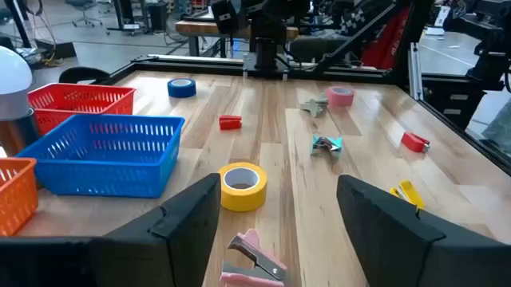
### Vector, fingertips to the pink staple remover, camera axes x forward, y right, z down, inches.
(4.3, -0.1, 3.6)

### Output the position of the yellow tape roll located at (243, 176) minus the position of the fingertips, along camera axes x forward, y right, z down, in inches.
(8.3, -1.0, 0.7)

